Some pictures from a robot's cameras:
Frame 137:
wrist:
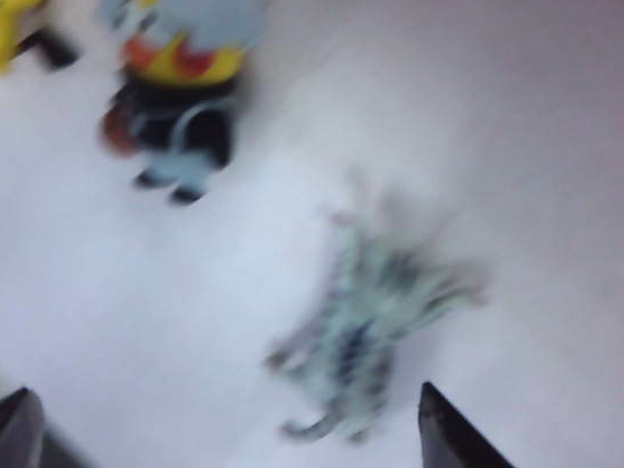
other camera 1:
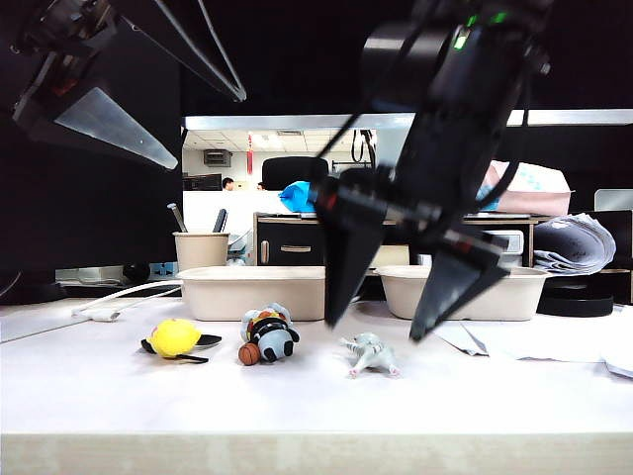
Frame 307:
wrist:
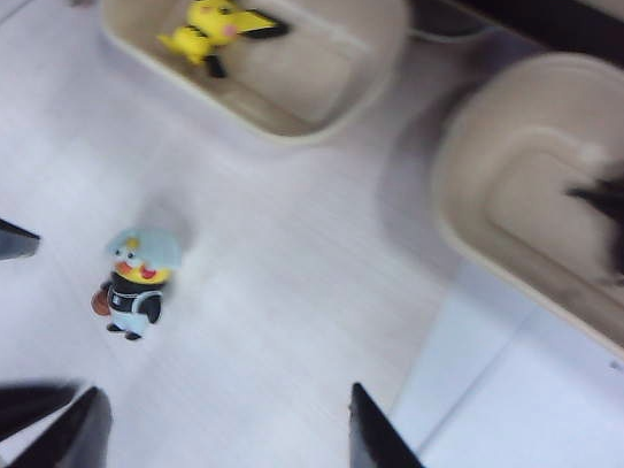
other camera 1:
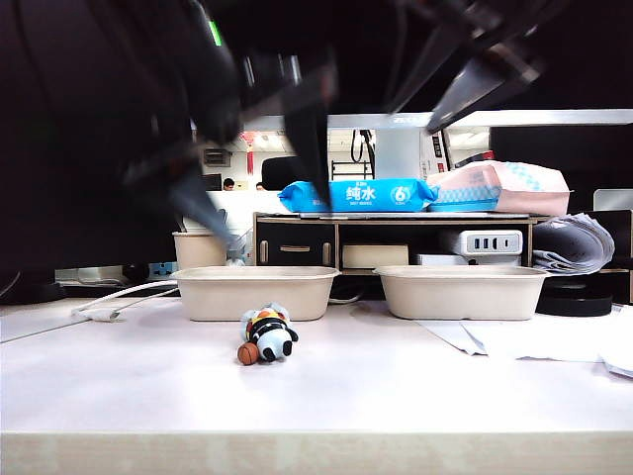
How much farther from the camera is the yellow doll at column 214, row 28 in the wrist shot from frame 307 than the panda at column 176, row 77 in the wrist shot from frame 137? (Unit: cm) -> 21.9 centimetres.
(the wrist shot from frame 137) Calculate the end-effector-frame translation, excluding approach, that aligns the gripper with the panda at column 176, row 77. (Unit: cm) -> 1.8 centimetres to the left, 3.8 centimetres up.
